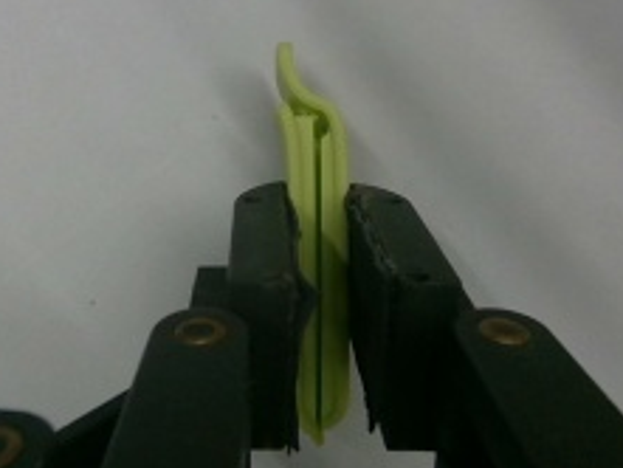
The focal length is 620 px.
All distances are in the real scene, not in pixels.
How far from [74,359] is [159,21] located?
6.8 cm

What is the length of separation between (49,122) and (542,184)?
0.323 ft

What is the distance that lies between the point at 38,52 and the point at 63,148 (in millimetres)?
20

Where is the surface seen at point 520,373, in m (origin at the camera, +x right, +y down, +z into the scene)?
(0.021, 0.014, 0.065)

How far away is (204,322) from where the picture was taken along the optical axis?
0.073m

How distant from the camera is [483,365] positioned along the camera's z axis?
6.6 centimetres

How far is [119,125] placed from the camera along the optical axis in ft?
0.383

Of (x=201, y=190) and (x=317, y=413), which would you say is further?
(x=201, y=190)

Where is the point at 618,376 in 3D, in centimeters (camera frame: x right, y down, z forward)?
(5.9, 2.7, 12.4)

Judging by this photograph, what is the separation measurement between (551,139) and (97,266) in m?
0.093

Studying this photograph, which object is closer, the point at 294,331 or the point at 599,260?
the point at 294,331

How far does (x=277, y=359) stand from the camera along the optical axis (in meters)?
0.075

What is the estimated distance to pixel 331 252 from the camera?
3.58 inches

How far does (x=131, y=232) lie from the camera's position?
0.115m

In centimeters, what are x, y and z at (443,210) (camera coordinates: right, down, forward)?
(2.6, -0.5, 12.3)

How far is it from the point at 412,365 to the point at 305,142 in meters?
0.033

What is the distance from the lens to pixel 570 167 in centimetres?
12.7

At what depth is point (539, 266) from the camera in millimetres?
124

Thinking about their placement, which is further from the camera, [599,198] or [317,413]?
[599,198]

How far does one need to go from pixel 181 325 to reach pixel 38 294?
2.14 inches

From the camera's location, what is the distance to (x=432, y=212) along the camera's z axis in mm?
123
